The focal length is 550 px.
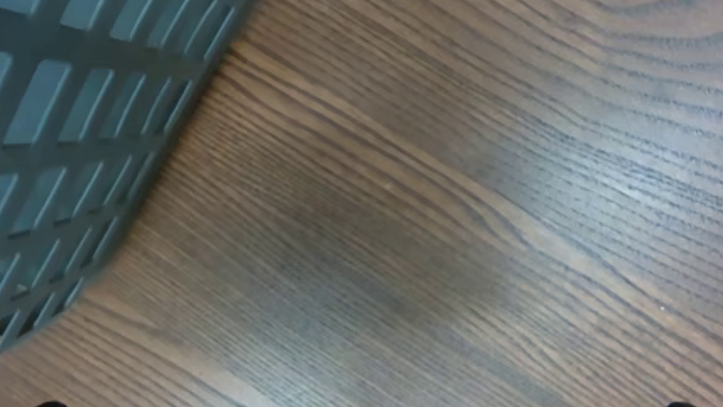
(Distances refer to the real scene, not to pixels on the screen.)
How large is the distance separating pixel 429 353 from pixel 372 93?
13.7 cm

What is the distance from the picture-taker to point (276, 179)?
0.949ft

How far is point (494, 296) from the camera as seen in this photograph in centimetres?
27.7

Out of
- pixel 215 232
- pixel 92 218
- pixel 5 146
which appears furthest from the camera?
pixel 215 232

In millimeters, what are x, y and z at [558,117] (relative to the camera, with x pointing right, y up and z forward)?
(93, 41, 264)

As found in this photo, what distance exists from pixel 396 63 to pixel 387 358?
0.152 m

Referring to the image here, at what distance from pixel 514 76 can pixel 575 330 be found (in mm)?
128

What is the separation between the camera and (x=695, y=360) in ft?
0.866

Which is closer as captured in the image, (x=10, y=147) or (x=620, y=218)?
(x=10, y=147)

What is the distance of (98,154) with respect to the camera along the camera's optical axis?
227 mm

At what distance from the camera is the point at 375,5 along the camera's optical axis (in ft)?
0.896

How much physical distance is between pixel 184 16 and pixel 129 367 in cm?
20.4

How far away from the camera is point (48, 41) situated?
16.0 centimetres

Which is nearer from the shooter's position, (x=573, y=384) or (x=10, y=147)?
(x=10, y=147)

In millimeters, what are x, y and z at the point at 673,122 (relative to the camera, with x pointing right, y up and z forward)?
(144, 37, 256)

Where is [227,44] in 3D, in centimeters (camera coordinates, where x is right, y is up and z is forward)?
(-6.8, 8.0, 28.2)

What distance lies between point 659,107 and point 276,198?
0.625 feet

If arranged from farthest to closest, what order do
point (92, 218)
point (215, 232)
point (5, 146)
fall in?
point (215, 232) > point (92, 218) > point (5, 146)

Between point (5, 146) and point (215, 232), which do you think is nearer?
point (5, 146)

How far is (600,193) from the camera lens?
0.264 meters

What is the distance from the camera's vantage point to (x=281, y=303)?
295 millimetres

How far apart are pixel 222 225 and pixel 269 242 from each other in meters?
0.028

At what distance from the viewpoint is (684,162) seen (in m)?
0.257
